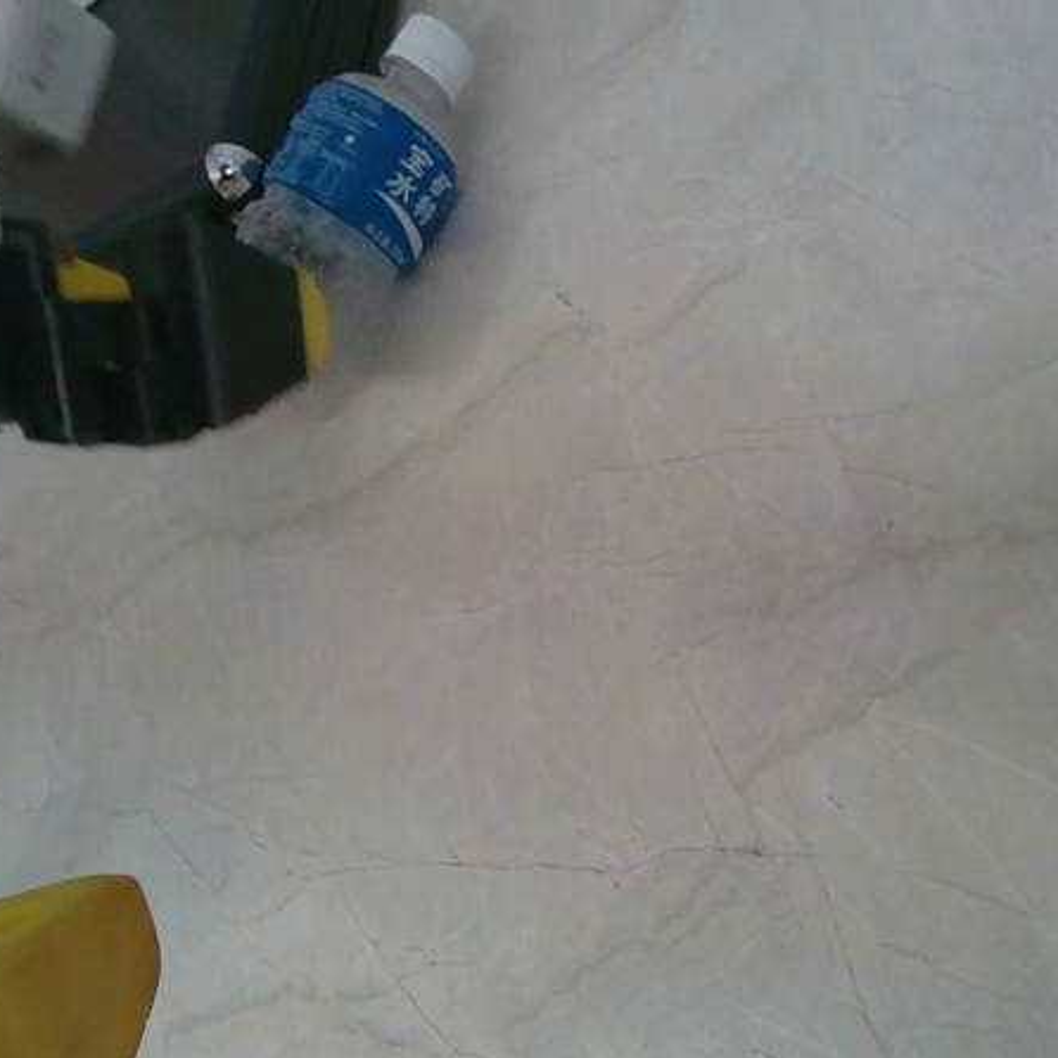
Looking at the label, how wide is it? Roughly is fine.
46 millimeters.
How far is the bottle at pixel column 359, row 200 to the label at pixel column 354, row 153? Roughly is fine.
16 millimeters.
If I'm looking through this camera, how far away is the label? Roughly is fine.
337 millimeters.
